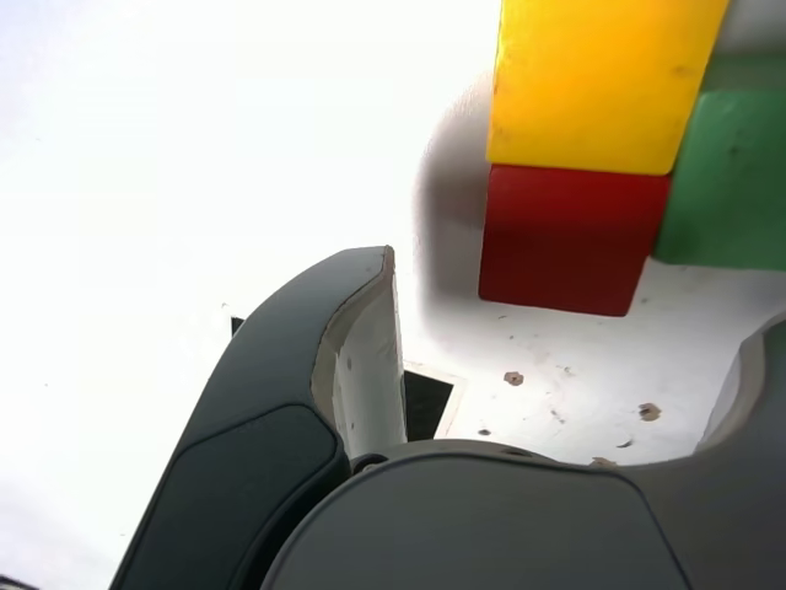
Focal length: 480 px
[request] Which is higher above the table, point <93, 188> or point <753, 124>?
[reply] Point <753, 124> is higher.
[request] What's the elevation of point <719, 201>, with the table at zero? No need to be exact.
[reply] It's 0.04 m up.
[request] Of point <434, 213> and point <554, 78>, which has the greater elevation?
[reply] Point <554, 78> is higher.
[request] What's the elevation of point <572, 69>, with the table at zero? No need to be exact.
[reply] It's 0.04 m up.
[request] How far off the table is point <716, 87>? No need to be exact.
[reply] It's 0.04 m up.
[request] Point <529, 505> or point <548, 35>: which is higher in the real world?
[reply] Point <529, 505> is higher.
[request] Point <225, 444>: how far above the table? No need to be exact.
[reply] Its height is 0.11 m.
